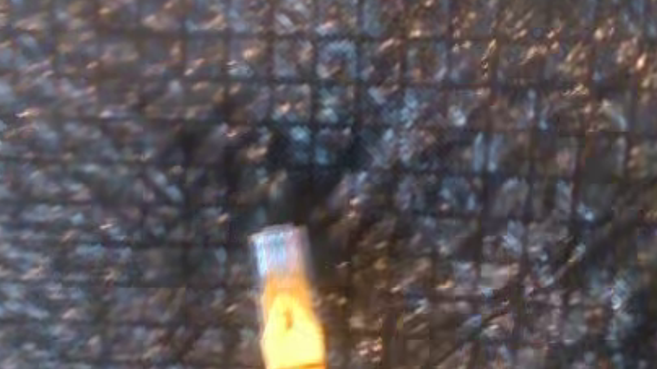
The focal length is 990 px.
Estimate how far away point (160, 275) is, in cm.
21.3
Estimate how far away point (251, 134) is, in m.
0.203
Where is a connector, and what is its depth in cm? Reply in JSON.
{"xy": [291, 330], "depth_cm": 19.9}
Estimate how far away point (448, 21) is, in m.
0.193
